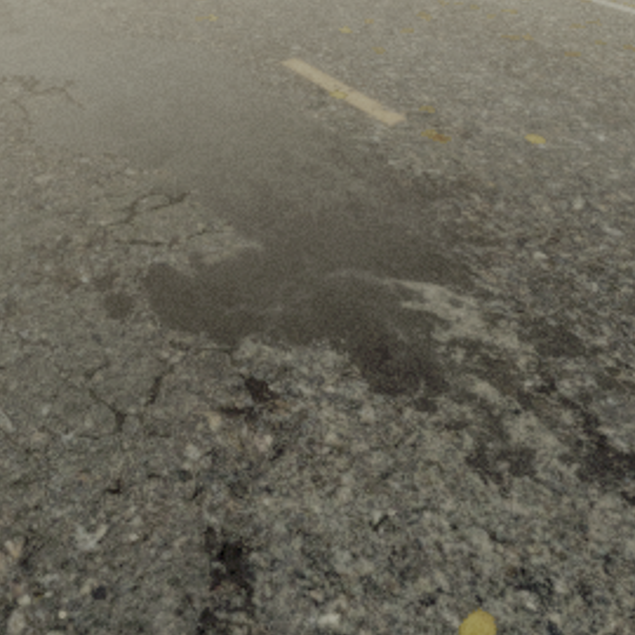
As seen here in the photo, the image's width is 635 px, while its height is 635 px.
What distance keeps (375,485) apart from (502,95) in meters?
3.70

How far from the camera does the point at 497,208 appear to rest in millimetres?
4665

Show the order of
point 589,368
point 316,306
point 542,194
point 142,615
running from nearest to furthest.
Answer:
point 142,615
point 589,368
point 316,306
point 542,194

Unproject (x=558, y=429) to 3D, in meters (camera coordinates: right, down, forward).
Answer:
(1.03, 0.44, 3.47)

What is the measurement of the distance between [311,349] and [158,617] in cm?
138

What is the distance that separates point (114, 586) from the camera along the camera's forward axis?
10.1 feet

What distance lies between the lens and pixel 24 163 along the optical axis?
210 inches

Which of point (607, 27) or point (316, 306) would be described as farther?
point (607, 27)

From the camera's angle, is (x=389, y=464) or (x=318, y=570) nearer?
(x=318, y=570)

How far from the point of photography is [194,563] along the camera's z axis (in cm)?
312

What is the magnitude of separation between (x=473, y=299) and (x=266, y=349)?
44.2 inches

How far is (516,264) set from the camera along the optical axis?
4271mm

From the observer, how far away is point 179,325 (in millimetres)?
4035

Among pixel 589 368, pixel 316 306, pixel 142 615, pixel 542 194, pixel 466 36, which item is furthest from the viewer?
pixel 466 36

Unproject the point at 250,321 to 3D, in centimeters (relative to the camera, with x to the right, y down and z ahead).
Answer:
(-36, -1, 403)

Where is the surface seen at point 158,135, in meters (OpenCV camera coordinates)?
(-1.21, -1.39, 5.51)

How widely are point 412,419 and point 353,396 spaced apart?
0.29m

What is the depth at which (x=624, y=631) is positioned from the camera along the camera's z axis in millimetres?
2882

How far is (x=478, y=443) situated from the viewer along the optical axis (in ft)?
11.3

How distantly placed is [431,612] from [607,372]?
143 cm

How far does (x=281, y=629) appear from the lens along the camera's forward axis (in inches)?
116

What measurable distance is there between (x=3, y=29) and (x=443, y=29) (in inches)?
179

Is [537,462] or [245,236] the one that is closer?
[537,462]
